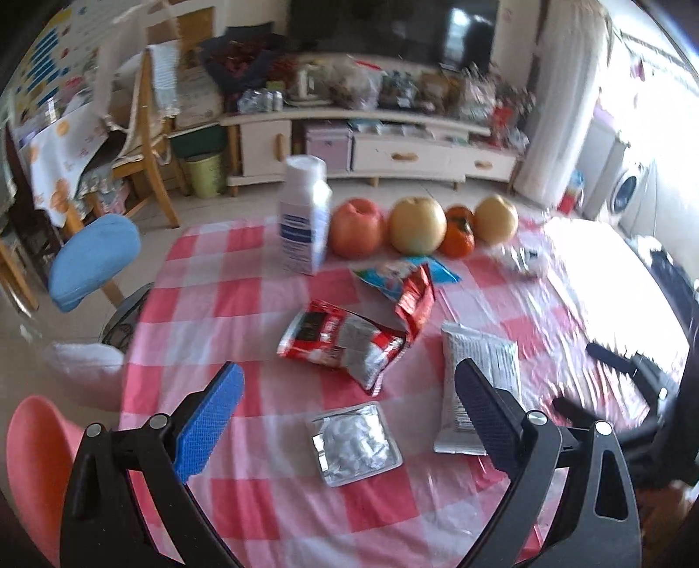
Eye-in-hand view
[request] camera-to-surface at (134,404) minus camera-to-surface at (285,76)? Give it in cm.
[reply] -81.8 cm
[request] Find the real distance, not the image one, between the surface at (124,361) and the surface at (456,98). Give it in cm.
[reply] 170.0 cm
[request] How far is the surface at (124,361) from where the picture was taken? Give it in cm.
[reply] 20.9 cm
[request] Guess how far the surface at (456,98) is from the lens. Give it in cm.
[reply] 114.2 cm
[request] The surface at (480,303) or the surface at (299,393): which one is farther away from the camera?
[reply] The surface at (480,303)
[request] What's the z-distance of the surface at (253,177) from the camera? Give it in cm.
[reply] 121.1 cm
